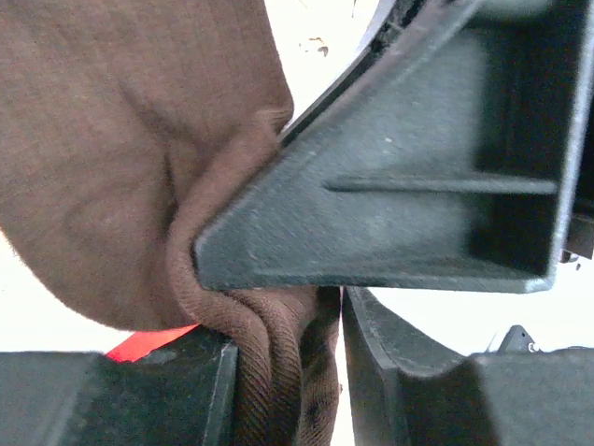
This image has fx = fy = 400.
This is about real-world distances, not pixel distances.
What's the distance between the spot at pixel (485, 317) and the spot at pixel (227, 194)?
around 52.1 centimeters
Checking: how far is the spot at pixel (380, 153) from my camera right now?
around 8.9 centimeters
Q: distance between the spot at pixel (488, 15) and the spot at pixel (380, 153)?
around 3.5 centimeters
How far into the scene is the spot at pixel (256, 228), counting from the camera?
around 9.0 centimeters
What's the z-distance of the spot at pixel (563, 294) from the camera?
around 62.3 centimeters
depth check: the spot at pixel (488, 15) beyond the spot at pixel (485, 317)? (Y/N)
N
